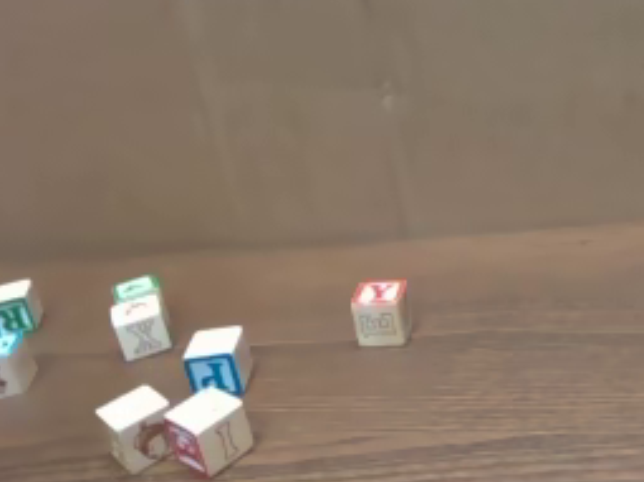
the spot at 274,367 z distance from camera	51.3 cm
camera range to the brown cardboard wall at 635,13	53.9 cm
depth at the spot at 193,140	68.8 cm
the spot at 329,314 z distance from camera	56.2 cm
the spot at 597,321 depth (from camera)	48.0 cm
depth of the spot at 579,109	57.7 cm
